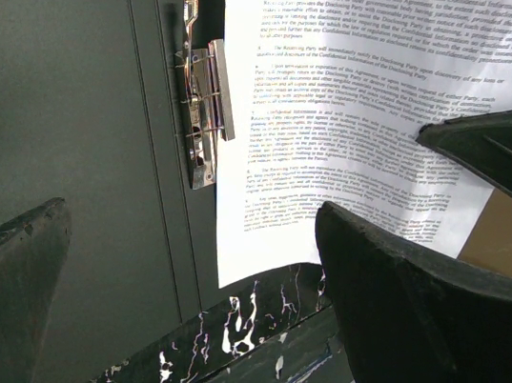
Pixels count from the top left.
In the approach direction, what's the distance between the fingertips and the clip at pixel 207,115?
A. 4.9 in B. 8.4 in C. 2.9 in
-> A. 4.9 in
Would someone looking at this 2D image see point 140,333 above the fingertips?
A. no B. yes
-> A. no
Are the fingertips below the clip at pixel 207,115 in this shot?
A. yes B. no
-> A. yes
